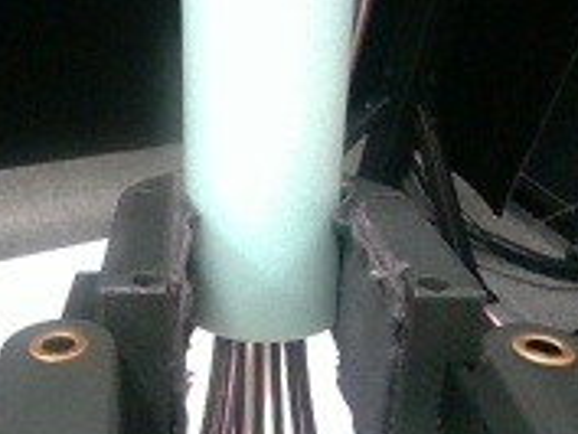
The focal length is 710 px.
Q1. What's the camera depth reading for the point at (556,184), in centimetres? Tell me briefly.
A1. 165 cm.

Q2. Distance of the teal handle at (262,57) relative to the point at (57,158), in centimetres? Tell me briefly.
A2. Estimated: 147 cm.

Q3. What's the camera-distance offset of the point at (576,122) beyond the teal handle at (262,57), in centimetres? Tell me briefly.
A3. About 149 cm further away.

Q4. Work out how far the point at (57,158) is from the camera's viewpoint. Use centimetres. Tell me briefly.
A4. Its depth is about 147 cm.

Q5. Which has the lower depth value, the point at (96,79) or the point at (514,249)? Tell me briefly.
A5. Closer: the point at (96,79)

